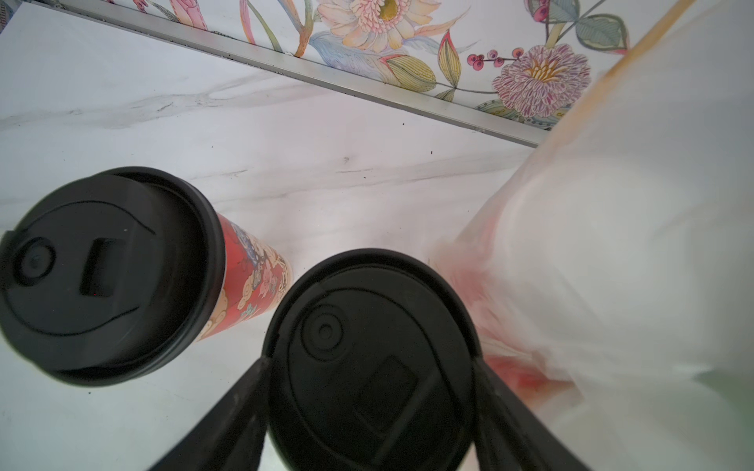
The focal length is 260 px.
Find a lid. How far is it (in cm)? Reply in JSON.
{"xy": [373, 342], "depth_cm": 9.1}
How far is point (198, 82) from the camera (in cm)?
33.0
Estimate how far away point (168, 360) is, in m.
0.111
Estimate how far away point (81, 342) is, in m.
0.097
